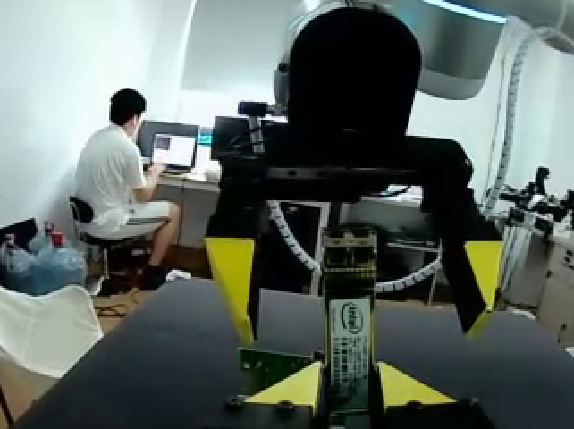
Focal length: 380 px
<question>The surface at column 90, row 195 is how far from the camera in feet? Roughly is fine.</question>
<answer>6 feet</answer>
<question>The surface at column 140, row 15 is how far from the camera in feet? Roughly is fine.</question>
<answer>9 feet</answer>
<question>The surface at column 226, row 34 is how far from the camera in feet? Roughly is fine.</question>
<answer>10 feet</answer>
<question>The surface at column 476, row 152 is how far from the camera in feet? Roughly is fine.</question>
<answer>9 feet</answer>
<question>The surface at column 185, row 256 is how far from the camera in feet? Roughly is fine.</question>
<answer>10 feet</answer>
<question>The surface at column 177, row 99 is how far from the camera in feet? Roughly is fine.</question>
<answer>10 feet</answer>
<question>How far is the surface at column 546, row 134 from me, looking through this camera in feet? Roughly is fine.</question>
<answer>8 feet</answer>
